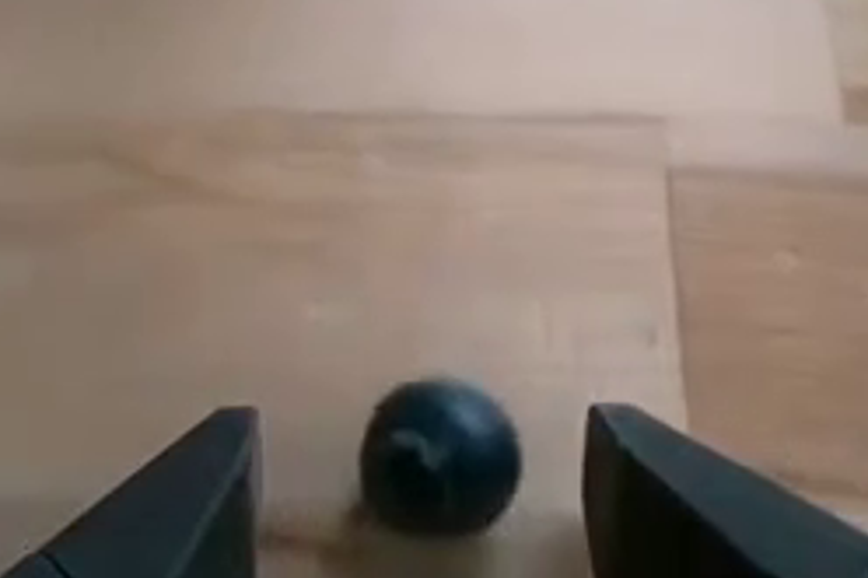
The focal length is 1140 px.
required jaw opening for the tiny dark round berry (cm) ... 1.5
